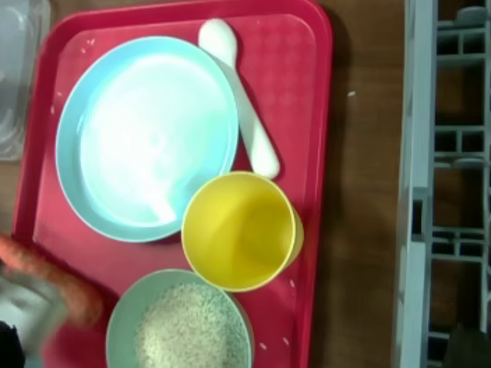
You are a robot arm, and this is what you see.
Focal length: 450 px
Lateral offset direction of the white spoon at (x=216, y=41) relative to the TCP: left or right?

left

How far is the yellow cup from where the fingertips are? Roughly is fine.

0.26 m

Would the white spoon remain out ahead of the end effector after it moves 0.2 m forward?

yes

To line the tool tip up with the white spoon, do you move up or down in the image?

up

